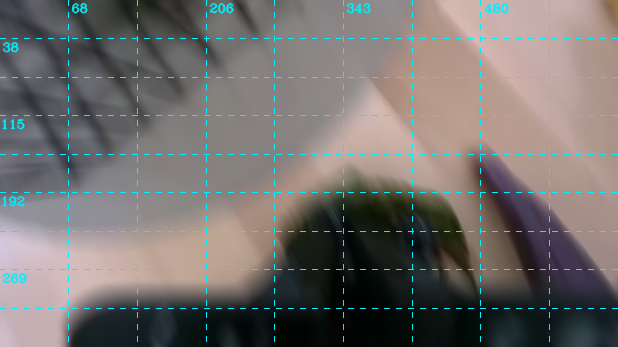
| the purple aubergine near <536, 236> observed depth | 120 millimeters |
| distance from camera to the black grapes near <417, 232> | 104 millimeters |
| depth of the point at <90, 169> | 170 millimeters |
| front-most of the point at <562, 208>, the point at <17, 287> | the point at <562, 208> |
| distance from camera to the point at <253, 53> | 162 millimeters |
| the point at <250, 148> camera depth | 158 millimeters |
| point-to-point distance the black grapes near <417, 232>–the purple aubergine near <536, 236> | 54 millimeters |
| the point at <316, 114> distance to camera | 154 millimeters |
